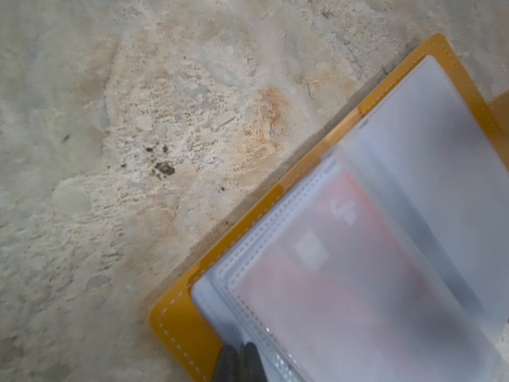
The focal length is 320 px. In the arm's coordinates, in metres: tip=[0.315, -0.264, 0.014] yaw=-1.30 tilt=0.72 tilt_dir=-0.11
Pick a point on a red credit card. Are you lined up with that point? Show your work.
Red credit card: pixel (336, 264)
Where the gripper would land if it went straight down: (225, 354)
Error right in the picture ≈ 0.034 m
Error up in the picture ≈ 0.025 m
Picture right, in the arm's axes = (cos(yaw), sin(yaw)) = (cos(-1.30), sin(-1.30)) = (0.267, -0.964)
Picture up, in the arm's axes = (-sin(yaw), cos(yaw)) = (0.964, 0.267)
Move = error right · picture right + error up · picture up = 0.034 · (0.267, -0.964) + 0.025 · (0.964, 0.267) = (0.033, -0.026) m
New position = tip + move = (0.315, -0.264) + (0.033, -0.026) = (0.348, -0.290) m
Length of the move = √(0.033² + (-0.026)²) = 0.042 m
Lined up (within 0.02 m)? 0.042 ≥ 0.02, so no
